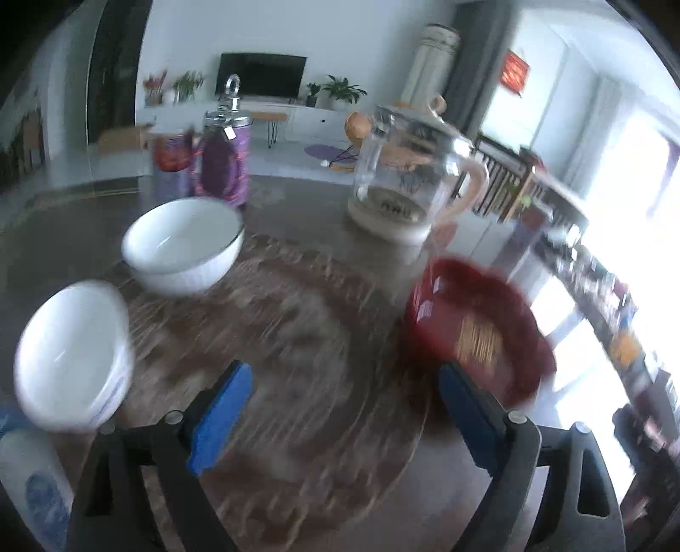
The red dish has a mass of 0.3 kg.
At what distance from the camera does point (255, 354) appear? Use a full sentence. -> From where the picture was taken, point (255, 354) is about 0.195 m away.
Checking: how far is point (486, 480) from my camera right now? Use a full sentence. -> The range from the camera to point (486, 480) is 0.153 m.
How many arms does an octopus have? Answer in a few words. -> Eight arms.
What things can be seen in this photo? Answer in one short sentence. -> There are two white bowls, a red dish, a glass kettle, a purple bottle, a television, some plants and a gripper.
Out of the red plates seen at (480, 331) and the point seen at (298, 361), which one is the farther away? Use a full sentence. -> Comparing how far the red plates seen at (480, 331) and the point seen at (298, 361) are from the camera, the farther is the red plates.
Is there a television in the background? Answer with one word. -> Yes
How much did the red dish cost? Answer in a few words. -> Can't tell from the photo.
Is it the case that point (408, 75) lies farther from the camera than point (347, 197)? Answer yes or no. -> Yes
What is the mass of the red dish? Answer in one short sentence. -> The red dish has a mass of 0.3 kg.
